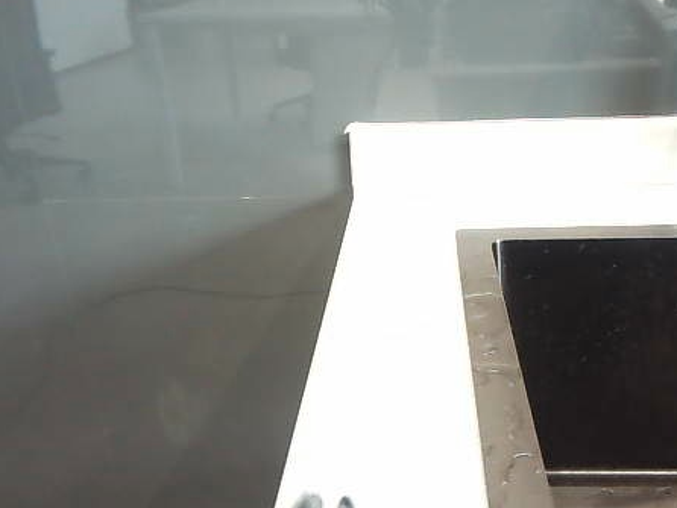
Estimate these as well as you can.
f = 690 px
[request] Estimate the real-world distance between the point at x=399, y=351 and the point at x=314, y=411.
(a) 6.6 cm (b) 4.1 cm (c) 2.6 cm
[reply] a
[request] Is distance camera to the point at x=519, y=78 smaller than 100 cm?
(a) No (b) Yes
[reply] b
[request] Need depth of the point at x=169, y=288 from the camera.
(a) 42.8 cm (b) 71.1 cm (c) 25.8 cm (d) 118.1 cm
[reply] b
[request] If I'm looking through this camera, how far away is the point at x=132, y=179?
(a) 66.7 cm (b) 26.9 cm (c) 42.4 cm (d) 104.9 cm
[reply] a
